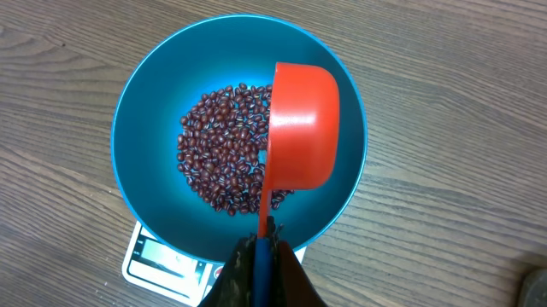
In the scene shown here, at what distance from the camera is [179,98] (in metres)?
0.233

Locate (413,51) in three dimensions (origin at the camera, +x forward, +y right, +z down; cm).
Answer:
(29.7, 15.3, -10.9)

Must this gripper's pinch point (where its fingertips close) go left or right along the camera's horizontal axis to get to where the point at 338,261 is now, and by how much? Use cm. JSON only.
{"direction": "right", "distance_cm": 6.4}

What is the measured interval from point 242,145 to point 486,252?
25.1 cm

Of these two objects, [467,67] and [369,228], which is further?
[467,67]

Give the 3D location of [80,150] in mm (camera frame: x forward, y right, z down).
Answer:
(287, -199, -2)

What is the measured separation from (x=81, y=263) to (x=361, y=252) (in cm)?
27.0

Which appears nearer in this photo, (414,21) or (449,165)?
(449,165)

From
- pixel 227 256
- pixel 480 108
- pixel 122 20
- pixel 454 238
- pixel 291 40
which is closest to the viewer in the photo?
pixel 227 256

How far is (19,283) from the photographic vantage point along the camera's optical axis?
26.6cm

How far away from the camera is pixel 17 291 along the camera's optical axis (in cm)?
26.5

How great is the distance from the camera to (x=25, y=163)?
28.7 centimetres

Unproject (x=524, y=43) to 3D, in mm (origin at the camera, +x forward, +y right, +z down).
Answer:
(296, 272, -118)

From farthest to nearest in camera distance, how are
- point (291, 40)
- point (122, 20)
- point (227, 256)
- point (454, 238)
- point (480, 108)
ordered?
point (122, 20)
point (480, 108)
point (454, 238)
point (291, 40)
point (227, 256)

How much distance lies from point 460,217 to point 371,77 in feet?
0.540

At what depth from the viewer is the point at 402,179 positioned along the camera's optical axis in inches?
10.77

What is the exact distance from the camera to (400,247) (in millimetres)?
262

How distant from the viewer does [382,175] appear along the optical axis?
0.275 m

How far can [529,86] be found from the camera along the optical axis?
28.7 centimetres

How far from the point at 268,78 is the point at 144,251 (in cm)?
19.2

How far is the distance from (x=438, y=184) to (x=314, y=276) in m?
0.150

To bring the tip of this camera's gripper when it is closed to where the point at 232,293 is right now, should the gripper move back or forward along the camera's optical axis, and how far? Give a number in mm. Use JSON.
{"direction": "back", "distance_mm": 36}

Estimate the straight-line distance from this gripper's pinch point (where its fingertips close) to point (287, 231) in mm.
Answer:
104

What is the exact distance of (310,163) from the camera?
0.402ft

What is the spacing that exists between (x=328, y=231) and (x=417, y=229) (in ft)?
0.280

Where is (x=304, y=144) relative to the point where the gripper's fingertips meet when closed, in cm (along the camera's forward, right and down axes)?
(2.4, 1.5, -3.8)

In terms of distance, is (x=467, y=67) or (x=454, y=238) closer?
(x=454, y=238)
